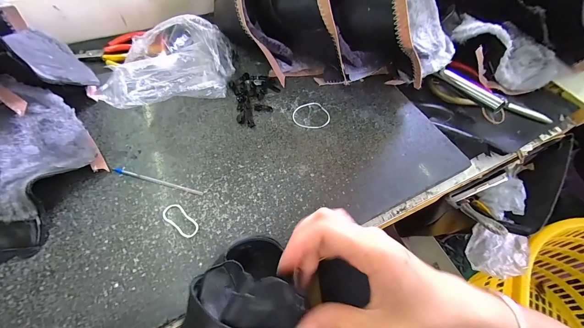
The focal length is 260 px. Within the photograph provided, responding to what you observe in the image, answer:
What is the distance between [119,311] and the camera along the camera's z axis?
25.4 centimetres

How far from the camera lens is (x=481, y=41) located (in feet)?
1.447

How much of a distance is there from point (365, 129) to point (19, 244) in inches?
17.35

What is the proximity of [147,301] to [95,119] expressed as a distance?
277 millimetres

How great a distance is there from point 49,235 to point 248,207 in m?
0.221

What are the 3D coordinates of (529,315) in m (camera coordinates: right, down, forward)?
(0.198, 0.126, 0.215)

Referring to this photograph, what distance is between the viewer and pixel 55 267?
27.3 centimetres

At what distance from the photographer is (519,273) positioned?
1.298ft

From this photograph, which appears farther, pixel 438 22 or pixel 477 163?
pixel 438 22

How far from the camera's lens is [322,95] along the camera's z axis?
42.2cm

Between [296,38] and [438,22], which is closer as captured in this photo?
[296,38]

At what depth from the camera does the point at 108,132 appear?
36.9 cm

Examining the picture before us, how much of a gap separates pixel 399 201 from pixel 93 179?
0.389 metres

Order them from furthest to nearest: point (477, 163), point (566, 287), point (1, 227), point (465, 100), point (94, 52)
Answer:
1. point (566, 287)
2. point (94, 52)
3. point (465, 100)
4. point (477, 163)
5. point (1, 227)

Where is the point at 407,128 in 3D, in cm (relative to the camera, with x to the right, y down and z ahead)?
(17.6, -5.4, 39.4)

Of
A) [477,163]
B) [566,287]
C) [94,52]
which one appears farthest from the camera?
[566,287]

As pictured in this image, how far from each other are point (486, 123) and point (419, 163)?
167 millimetres

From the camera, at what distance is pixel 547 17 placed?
1.521 ft

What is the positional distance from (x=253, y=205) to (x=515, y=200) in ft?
1.393

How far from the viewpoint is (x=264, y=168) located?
1.131 ft

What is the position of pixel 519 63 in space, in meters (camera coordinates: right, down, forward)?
(0.417, -0.184, 0.474)

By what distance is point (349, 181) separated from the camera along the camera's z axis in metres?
0.339

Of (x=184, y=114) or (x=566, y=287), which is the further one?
(x=566, y=287)
